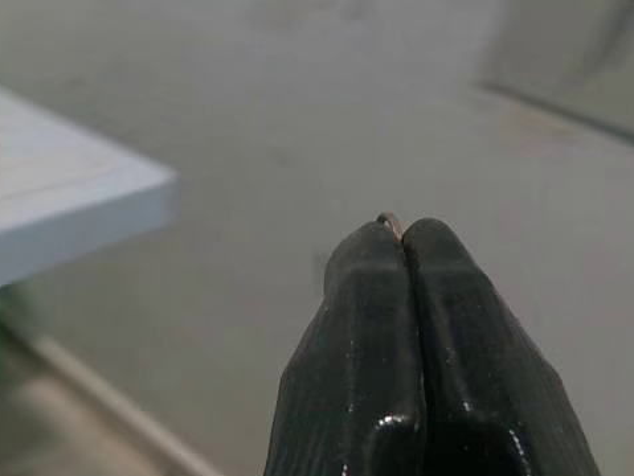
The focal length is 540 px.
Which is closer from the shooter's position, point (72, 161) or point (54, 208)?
point (54, 208)

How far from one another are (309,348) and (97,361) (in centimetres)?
101.3

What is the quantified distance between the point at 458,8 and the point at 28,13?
2.515ft

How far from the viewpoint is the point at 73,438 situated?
0.99 meters

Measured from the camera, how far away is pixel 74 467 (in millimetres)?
956

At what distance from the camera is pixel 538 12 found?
0.43m

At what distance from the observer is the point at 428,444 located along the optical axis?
61mm

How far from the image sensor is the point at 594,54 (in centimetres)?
41.3

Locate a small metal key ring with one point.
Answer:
[389,221]

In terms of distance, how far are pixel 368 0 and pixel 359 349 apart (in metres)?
0.52

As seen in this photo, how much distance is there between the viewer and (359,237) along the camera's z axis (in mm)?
89

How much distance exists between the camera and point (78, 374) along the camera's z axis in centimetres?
100.6

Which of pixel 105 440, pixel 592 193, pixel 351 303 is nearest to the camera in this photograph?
pixel 351 303

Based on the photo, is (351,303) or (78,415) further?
(78,415)

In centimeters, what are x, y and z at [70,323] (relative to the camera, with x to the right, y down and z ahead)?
(-43.7, 15.1, 98.4)

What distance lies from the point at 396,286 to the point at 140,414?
990 millimetres

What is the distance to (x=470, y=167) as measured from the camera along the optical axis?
1.667 feet

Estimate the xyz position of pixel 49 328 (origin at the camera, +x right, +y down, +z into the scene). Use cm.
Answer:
(-49.4, 16.7, 102.7)
